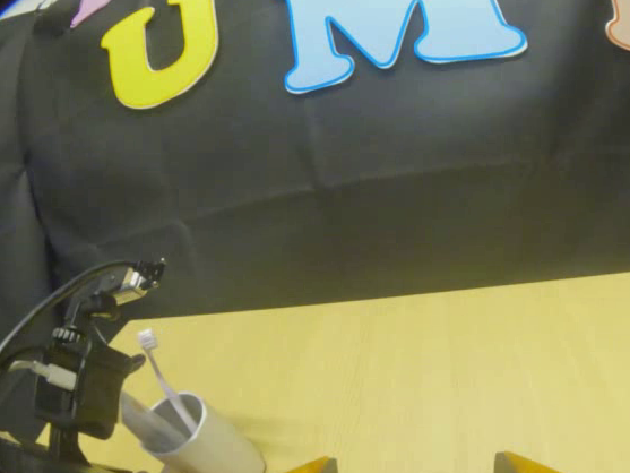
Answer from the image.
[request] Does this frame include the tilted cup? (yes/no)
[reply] yes
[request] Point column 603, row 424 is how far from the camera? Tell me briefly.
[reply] Approximately 21 centimetres.
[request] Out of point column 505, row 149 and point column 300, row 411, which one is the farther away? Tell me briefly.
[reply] Farther: point column 505, row 149
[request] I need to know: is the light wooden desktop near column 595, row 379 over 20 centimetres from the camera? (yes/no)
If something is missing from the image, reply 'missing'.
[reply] yes
